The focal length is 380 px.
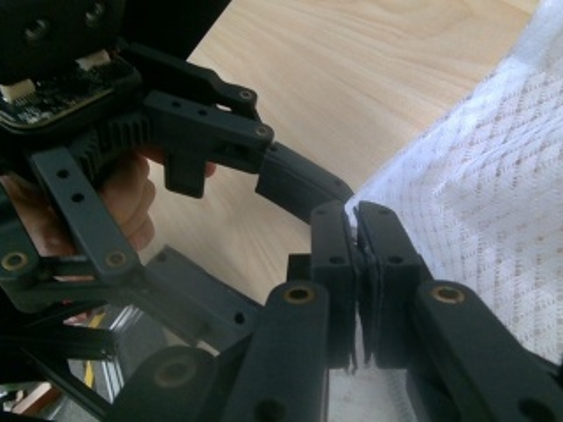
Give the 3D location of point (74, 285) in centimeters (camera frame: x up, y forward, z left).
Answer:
(-2.2, 11.8, 6.0)

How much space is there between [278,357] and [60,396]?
66.09 inches

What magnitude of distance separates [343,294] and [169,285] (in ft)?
0.209

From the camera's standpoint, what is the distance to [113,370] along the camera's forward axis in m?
1.375

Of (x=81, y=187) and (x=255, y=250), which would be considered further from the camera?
(x=255, y=250)

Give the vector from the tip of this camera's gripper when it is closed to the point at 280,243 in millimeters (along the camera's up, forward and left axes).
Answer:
(-11, 100, 19)

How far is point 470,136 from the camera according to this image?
149 millimetres

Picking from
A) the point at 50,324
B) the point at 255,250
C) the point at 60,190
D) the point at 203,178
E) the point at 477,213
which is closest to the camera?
the point at 60,190

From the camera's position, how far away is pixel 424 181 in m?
0.157

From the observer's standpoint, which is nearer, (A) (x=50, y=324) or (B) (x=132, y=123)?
(B) (x=132, y=123)

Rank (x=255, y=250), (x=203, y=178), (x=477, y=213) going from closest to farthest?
(x=477, y=213)
(x=203, y=178)
(x=255, y=250)

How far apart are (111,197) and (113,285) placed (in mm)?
63

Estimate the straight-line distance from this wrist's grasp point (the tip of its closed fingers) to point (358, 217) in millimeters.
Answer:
15

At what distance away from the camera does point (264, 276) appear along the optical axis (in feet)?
0.692

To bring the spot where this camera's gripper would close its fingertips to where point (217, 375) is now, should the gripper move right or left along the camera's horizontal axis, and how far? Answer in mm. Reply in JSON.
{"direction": "left", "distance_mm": 28}

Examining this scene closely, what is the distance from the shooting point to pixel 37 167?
12.1 centimetres

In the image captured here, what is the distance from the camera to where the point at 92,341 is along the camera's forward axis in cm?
136.5

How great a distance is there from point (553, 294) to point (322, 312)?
0.326 ft

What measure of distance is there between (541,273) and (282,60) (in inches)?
8.45

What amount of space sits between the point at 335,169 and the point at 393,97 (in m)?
0.048

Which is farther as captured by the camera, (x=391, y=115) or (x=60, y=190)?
(x=391, y=115)

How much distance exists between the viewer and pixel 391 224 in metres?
0.089

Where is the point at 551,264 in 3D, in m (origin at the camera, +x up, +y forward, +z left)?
(-0.018, 0.120, -0.091)

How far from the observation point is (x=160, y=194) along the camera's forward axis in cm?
31.4

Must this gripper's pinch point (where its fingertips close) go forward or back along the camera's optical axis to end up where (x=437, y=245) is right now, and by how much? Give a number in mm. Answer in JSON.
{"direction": "forward", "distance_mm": 38}

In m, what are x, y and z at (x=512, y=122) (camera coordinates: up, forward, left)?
(0.035, 0.141, -0.090)

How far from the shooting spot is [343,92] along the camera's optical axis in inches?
8.67
